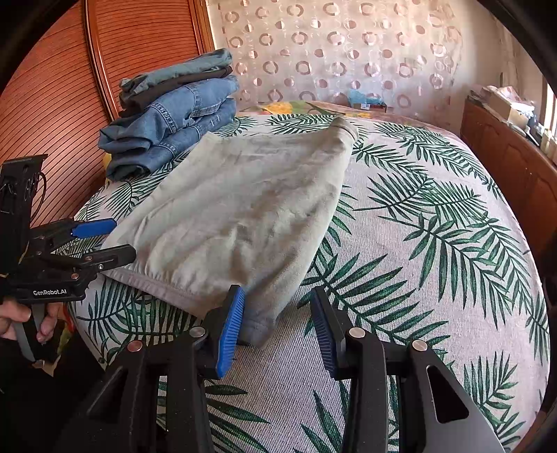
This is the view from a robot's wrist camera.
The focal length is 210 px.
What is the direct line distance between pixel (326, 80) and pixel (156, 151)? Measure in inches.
I get 80 in.

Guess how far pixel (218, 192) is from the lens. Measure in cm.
21 cm, roughly.

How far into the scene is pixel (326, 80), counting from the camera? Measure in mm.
Pixel (326, 80) sits about 1637 mm away.

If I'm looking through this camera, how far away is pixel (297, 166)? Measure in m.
About 0.22 m.

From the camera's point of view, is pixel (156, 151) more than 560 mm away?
No

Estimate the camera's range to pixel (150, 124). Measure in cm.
26 cm.

